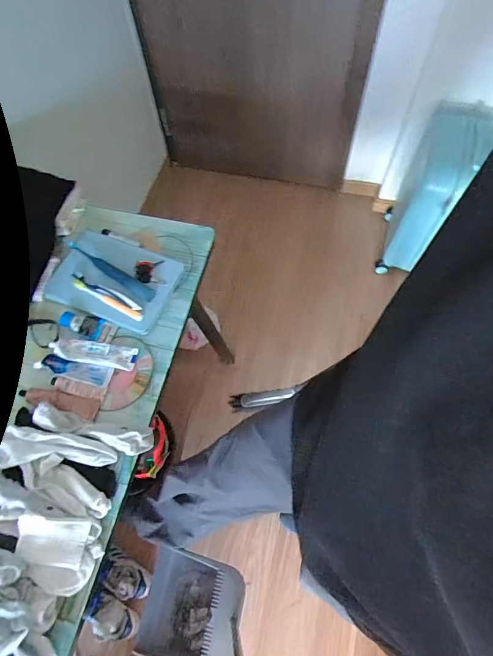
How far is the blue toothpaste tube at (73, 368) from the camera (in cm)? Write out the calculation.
Opposite edges: (36, 362), (110, 379)
Real size ~ 15.4 cm
Size in pixels = sqrt((110 - 36)**2 + (379 - 362)**2) = 76 px
Focal length ~ 400 px
Distance = focal length * real size / size in pixels = 400 * 15.4 / 76 = 81.1 cm
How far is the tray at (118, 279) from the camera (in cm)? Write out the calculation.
Opposite edges: (60, 262), (167, 302)
Real size ~ 25.8 cm
Size in pixels = sqrt((167 - 60)**2 + (302 - 262)**2) = 114 px
Distance = focal length * real size / size in pixels = 400 * 25.8 / 114 = 90.5 cm
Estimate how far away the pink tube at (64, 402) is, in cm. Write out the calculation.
Opposite edges: (19, 391), (98, 411)
Real size ~ 16.0 cm
Size in pixels = sqrt((98 - 19)**2 + (411 - 391)**2) = 81 px
Distance = focal length * real size / size in pixels = 400 * 16.0 / 81 = 79.0 cm
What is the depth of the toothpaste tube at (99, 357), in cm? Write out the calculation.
Opposite edges: (48, 344), (136, 360)
Real size ~ 18.5 cm
Size in pixels = sqrt((136 - 48)**2 + (360 - 344)**2) = 89 px
Distance = focal length * real size / size in pixels = 400 * 18.5 / 89 = 83.1 cm
